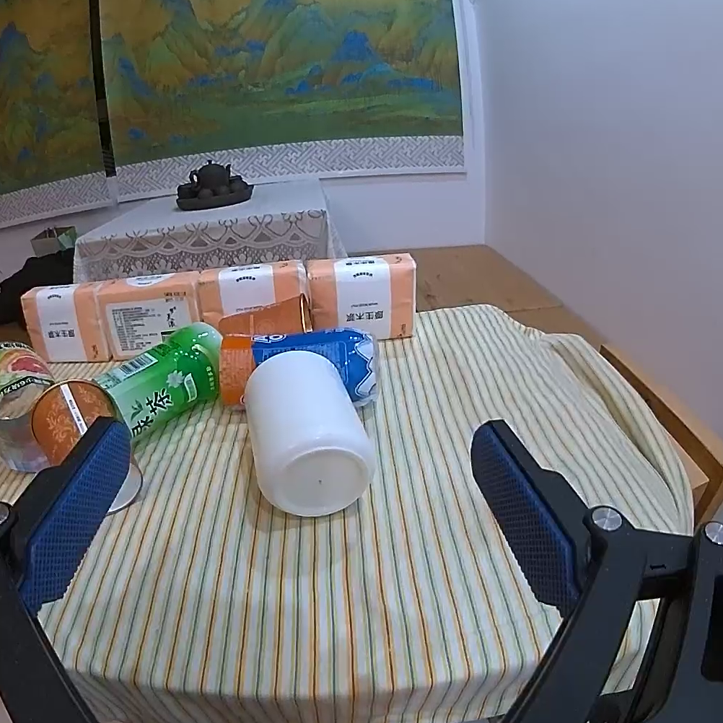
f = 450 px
How wide does the white plastic cup @ (314, 456) measure? -> About 6.6cm
Give the depth of the green bottle @ (170, 377) relative to the camera. -> About 34.6cm
distance camera the white plastic cup @ (314, 456) -> About 23.3cm
